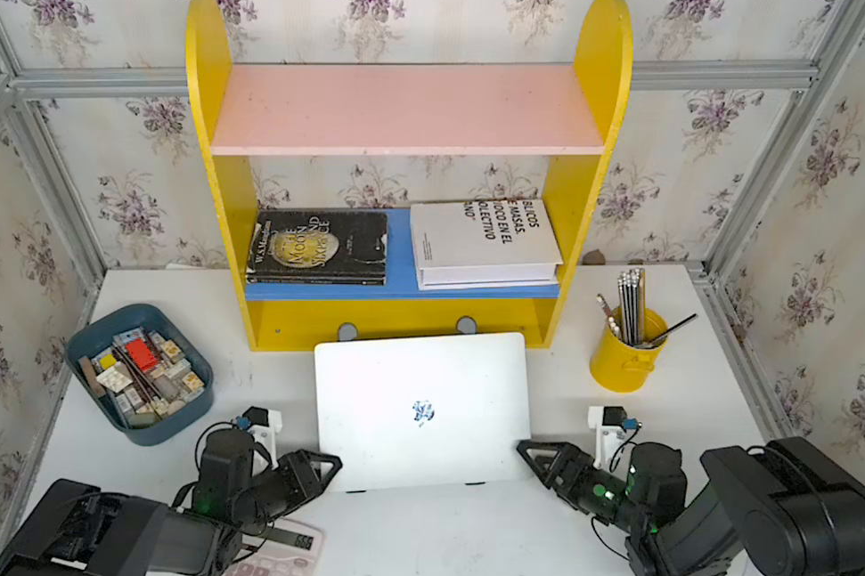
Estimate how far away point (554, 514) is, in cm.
91.9
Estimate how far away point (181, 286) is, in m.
1.242
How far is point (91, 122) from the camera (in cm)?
105.3
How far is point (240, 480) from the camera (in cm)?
76.0
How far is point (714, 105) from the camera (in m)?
1.038
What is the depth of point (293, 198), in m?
1.165
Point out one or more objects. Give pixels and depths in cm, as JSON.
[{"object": "white paperback book", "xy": [452, 245], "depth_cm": 101.1}, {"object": "black book gold emblem", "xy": [288, 247], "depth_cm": 104.2}, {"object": "yellow pencil cup", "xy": [620, 366], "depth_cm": 100.1}, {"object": "yellow pink blue shelf", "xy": [249, 111], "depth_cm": 85.5}, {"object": "teal bin of blocks", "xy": [140, 368], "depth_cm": 104.3}]
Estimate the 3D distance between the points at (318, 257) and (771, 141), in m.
0.763
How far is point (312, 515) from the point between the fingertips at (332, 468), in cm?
7.2
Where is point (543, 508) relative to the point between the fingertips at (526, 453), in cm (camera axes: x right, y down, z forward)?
2.3, 7.7, -0.7
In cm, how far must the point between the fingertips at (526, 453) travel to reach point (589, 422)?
10.2
